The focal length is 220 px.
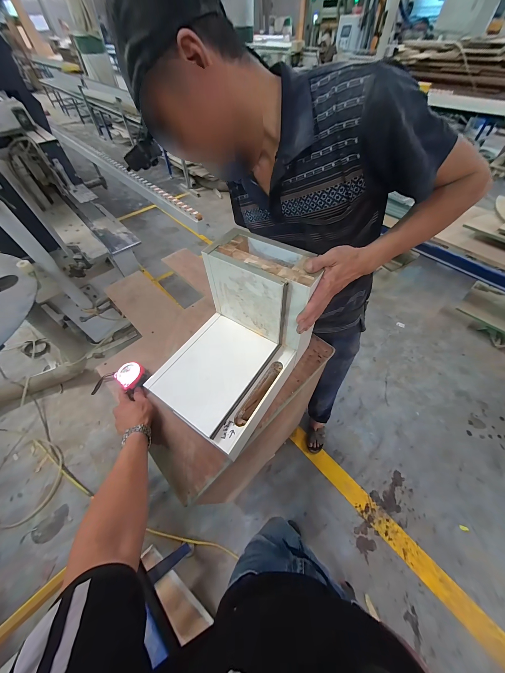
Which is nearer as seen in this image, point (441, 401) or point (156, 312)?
point (156, 312)

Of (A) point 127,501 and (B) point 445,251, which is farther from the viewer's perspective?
(B) point 445,251

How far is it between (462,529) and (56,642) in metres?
1.65

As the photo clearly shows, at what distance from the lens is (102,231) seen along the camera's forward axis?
111.4 cm

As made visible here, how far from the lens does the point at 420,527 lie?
3.686 ft

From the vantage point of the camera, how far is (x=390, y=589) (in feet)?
3.25

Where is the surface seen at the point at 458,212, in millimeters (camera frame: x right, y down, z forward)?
(380, -229, 414)

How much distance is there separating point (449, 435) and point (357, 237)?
154.7 centimetres

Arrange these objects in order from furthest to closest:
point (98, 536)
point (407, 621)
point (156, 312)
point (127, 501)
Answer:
1. point (407, 621)
2. point (156, 312)
3. point (127, 501)
4. point (98, 536)

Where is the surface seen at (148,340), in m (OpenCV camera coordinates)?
(-0.339, 0.013, 0.733)

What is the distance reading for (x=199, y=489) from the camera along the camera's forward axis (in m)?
0.49

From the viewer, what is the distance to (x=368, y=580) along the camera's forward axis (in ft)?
3.33

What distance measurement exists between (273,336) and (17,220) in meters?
1.08

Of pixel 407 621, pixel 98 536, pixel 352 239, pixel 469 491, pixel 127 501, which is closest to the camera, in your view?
pixel 98 536

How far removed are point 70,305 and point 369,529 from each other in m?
2.13

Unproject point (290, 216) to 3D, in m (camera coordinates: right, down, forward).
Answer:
(0.082, -0.258, 0.484)

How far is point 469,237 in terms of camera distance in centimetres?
147.1

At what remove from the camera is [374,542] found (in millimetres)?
1086

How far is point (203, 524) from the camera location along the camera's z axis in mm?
1163

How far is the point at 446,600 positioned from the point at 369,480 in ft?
1.59

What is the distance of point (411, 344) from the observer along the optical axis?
1.82 m

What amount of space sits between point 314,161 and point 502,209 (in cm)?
224.8
